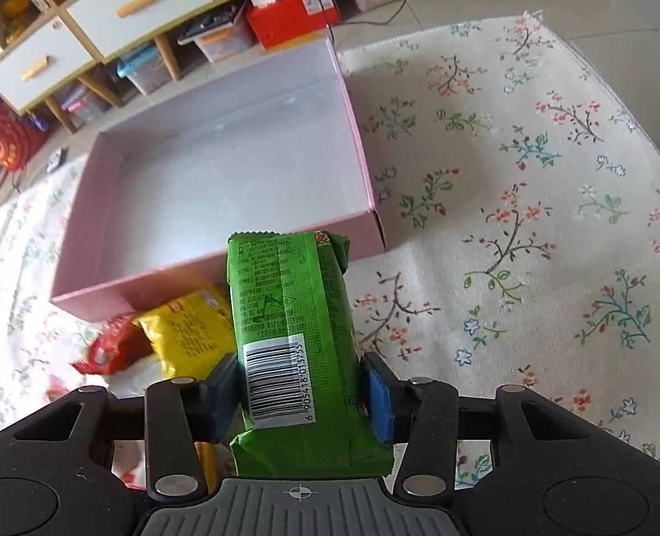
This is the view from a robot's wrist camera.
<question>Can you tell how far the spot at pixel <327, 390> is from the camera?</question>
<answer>4.6 inches</answer>
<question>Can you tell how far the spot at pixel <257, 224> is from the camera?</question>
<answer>11.9 inches</answer>
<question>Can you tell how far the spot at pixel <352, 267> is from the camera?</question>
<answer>10.4 inches</answer>
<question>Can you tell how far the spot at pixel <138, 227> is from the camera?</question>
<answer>13.4 inches</answer>
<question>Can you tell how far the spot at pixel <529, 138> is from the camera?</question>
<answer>10.5 inches</answer>
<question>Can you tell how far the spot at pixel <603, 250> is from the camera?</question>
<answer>8.4 inches</answer>
